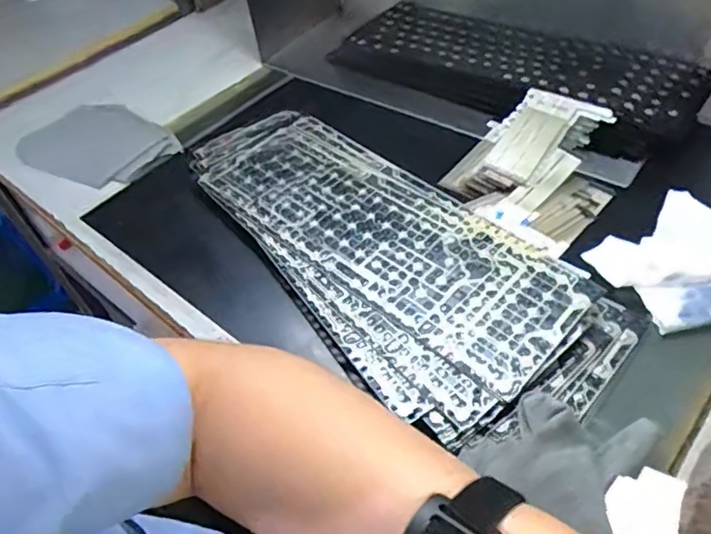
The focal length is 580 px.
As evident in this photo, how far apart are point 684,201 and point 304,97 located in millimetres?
407

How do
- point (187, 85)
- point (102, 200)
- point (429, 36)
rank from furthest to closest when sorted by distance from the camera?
point (187, 85) → point (429, 36) → point (102, 200)

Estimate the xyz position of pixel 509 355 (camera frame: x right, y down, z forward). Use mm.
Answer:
(109, 63, 410)

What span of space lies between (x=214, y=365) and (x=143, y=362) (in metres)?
0.041

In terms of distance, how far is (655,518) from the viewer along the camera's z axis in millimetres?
323

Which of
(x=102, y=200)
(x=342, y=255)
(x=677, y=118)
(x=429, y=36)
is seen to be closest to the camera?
(x=342, y=255)

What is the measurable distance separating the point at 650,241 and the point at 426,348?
0.210 m

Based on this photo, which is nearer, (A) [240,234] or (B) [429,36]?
(A) [240,234]

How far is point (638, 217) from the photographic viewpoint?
1.738 ft

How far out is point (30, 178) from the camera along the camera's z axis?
63.0 centimetres

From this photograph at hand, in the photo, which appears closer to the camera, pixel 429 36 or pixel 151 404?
pixel 151 404

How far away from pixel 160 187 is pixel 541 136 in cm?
37.6

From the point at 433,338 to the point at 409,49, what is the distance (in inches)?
14.94

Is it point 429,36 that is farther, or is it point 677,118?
point 429,36

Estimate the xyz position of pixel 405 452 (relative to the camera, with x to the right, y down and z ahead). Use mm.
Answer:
(24, 91, 285)

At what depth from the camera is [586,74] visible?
0.598 m

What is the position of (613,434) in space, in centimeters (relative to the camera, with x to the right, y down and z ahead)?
(16.8, 10.9, 38.0)

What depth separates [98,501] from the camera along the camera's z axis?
0.248 m

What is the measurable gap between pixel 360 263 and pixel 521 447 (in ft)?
0.647

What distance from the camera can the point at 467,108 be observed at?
2.188ft

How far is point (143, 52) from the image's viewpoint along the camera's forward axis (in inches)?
29.99

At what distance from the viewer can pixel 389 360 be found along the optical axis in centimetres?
41.7

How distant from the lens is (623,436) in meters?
0.372
